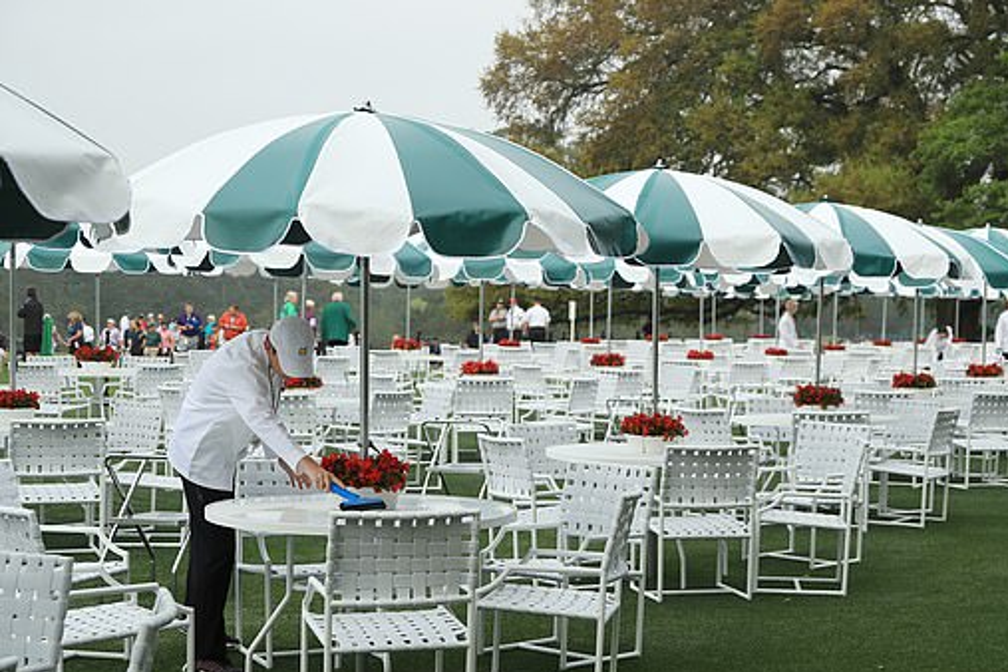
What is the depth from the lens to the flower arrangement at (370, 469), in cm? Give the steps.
Opposite edges: (321, 464), (409, 464)
Real span across the view ≈ 35.4 cm
Apparent span = 409 - 321 = 88 px
Focal length ≈ 1580 px
Distance from the camera = focal length · real span / apparent span = 1580 · 35.4 / 88 = 635.6 cm
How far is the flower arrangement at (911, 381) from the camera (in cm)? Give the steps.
Opposite edges: (892, 380), (935, 380)
Real span across the view ≈ 39.6 cm
Apparent span = 935 - 892 = 43 px
Distance from the camera = focal length · real span / apparent span = 1580 · 39.6 / 43 = 1455.1 cm
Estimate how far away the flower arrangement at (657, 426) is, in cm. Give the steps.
Opposite edges: (620, 421), (687, 431)
Real span across the view ≈ 39.5 cm
Apparent span = √((687 - 620)² + (431 - 421)²) = 68 px
Distance from the camera = focal length · real span / apparent span = 1580 · 39.5 / 68 = 917.8 cm
